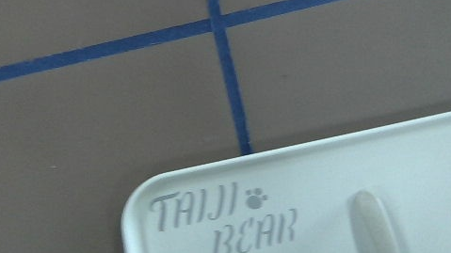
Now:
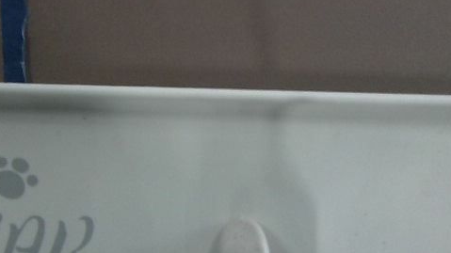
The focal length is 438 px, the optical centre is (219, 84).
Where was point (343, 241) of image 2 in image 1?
[407, 191]
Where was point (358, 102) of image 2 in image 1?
[403, 126]
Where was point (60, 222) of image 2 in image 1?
[281, 214]
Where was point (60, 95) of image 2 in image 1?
[272, 153]
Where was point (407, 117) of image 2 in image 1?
[423, 128]
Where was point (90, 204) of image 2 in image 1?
[293, 202]
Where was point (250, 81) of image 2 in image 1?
[353, 127]
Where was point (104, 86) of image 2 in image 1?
[291, 145]
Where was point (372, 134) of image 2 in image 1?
[410, 139]
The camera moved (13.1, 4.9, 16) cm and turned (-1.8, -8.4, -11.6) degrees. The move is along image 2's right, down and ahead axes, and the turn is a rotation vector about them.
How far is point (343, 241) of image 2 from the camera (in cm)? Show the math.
In image 1: (407, 191)
Lens distortion: small
Without the rotation = (407, 191) rotated by (1.8, 8.4, 11.6) degrees = (460, 229)
Disparity in x = 460 - 343 = 117 px
Pixels from centre = 460 - 219 = 241 px
Depth = (focal length * move right - pixels from centre * move ahead) / disparity = (438 * 13.1 - 241 * 16) / 117 = (5737.8 - 3856) / 117 = 1881.8 / 117 = 16.1 cm
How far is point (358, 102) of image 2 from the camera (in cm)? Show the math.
In image 1: (403, 126)
Lens distortion: small
Without the rotation = (403, 126) rotated by (1.8, 8.4, 11.6) degrees = (471, 160)
Disparity in x = 471 - 358 = 113 px
Pixels from centre = 471 - 219 = 252 px
Depth = (focal length * move right - pixels from centre * move ahead) / disparity = (438 * 13.1 - 252 * 16) / 113 = (5737.8 - 4032) / 113 = 1705.8 / 113 = 15.1 cm
